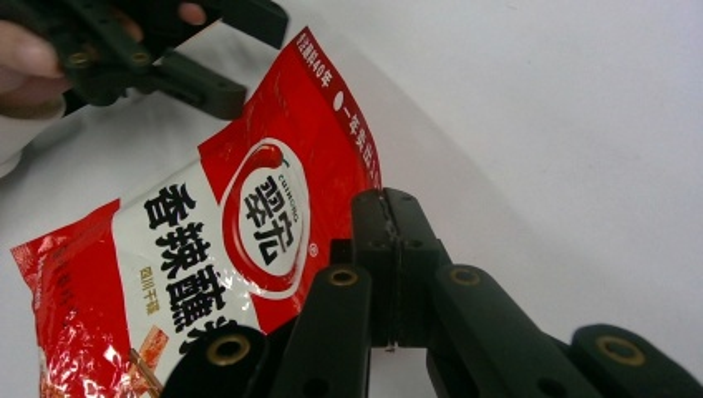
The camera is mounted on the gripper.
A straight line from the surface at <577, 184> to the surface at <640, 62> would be 7.2 cm long.
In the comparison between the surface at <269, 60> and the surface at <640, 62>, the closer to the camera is the surface at <640, 62>.
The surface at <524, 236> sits 15.0 cm from the camera.
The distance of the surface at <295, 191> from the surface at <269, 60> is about 12.0 cm.
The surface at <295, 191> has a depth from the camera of 17.2 cm.
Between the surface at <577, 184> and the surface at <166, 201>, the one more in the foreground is the surface at <577, 184>.
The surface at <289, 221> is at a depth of 17.2 cm.
